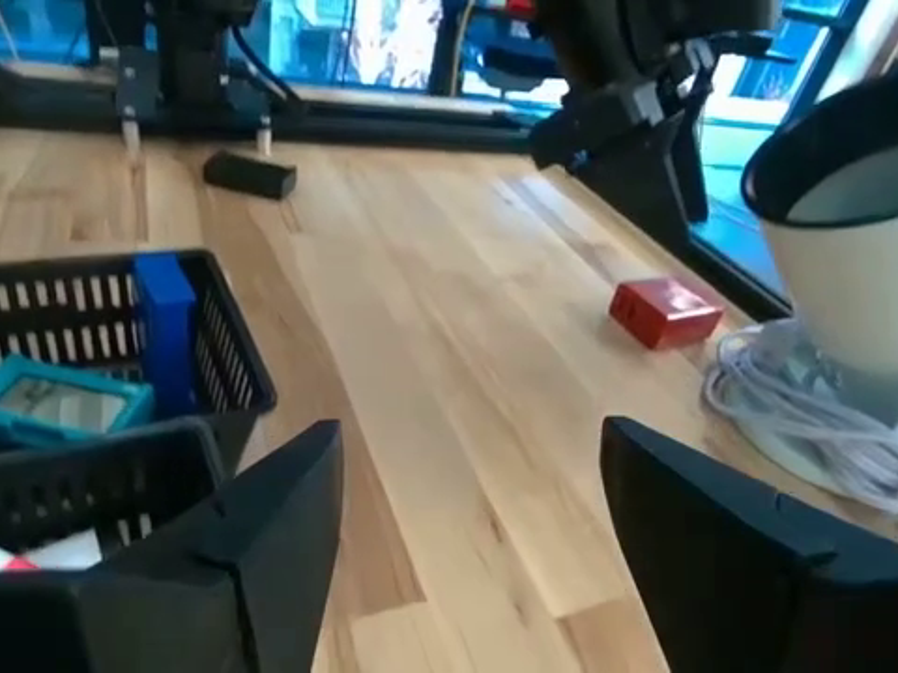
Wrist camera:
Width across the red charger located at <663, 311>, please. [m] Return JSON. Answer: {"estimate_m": 0.065}
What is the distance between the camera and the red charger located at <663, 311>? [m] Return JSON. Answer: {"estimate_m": 0.373}
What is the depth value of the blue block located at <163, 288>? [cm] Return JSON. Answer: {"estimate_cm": 23.2}
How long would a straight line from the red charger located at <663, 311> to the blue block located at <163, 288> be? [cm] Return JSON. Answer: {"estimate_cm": 28.4}
